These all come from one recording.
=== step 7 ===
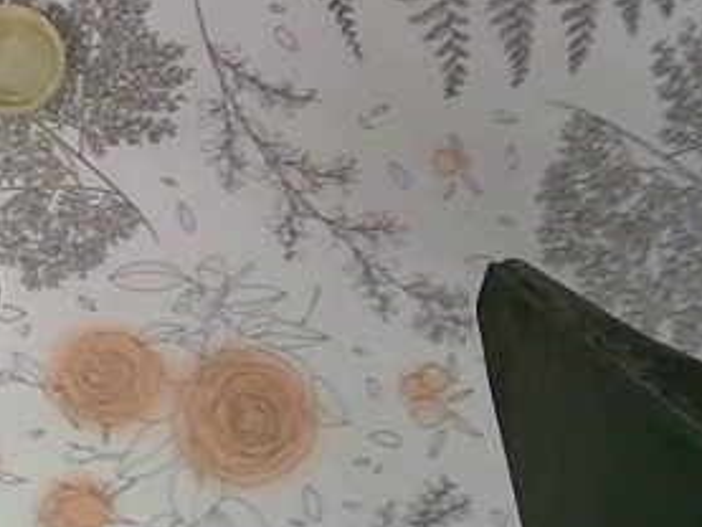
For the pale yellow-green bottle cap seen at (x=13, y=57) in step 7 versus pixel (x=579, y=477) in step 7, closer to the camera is pixel (x=579, y=477) in step 7.
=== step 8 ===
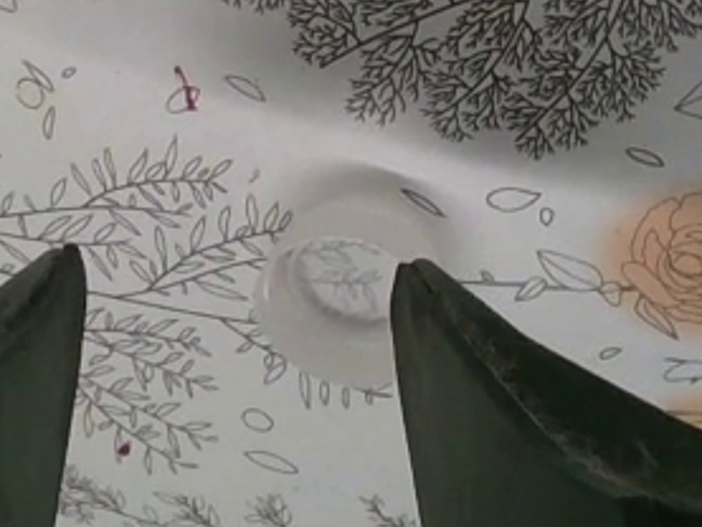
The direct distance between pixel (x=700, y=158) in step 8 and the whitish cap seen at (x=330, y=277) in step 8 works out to 67 mm.
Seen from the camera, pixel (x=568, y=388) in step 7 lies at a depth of 114 mm.
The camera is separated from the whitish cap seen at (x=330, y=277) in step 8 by 189 mm.
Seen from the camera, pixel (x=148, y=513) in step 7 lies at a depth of 288 mm.
